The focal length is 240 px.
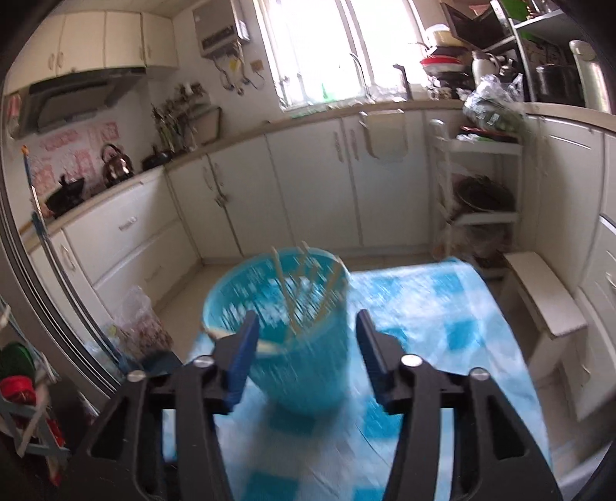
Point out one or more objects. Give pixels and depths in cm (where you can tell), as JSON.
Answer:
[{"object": "white shelf rack", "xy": [477, 185], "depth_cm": 80.9}, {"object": "kettle", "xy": [116, 166], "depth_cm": 106.2}, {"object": "stool", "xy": [539, 301]}, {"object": "basket", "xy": [282, 309], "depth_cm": 25.9}]

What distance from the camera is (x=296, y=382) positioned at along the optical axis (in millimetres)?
191

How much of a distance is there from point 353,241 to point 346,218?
0.135 metres

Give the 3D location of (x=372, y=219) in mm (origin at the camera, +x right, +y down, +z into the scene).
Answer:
(321, -197, 1146)

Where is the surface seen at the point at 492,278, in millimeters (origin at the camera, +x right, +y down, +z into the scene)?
(813, 86, 810)

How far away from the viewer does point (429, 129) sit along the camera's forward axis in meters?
0.806

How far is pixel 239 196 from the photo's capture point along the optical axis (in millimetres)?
1239

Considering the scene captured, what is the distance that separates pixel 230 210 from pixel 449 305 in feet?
4.046

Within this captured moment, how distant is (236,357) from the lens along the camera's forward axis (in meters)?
0.086

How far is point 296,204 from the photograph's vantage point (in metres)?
1.197

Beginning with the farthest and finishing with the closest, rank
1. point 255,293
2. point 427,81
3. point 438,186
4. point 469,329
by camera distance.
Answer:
1. point 427,81
2. point 438,186
3. point 469,329
4. point 255,293

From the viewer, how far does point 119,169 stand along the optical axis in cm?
108.1

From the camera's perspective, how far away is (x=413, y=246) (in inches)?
46.11

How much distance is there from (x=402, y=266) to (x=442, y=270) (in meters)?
0.770

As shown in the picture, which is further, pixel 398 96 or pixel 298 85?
pixel 298 85

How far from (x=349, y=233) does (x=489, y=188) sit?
746 mm

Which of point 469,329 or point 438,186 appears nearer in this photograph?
point 469,329

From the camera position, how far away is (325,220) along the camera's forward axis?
1212 millimetres
